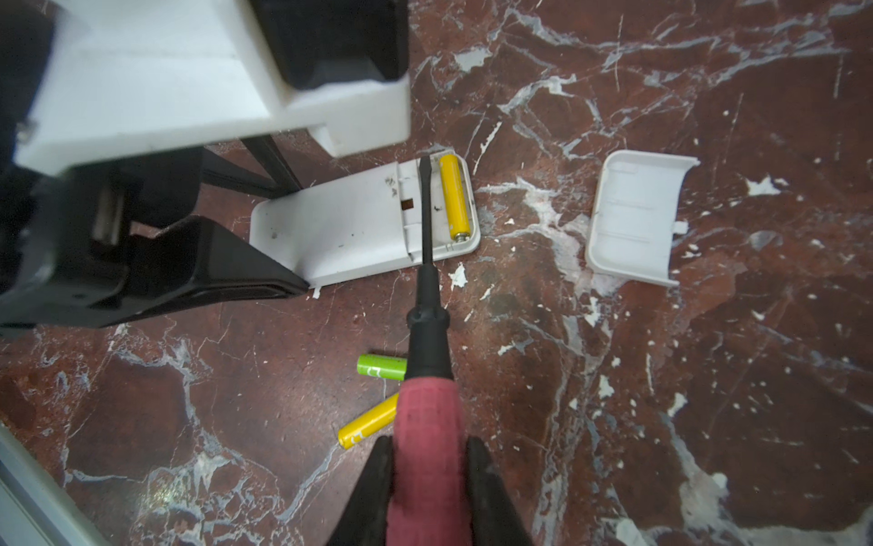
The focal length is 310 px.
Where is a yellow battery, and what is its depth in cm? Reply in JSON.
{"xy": [450, 167], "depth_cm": 15.3}
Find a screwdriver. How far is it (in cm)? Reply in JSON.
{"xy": [428, 507], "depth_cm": 7.2}
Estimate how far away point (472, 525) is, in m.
0.067
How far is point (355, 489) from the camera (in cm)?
7.3
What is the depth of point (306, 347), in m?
0.176
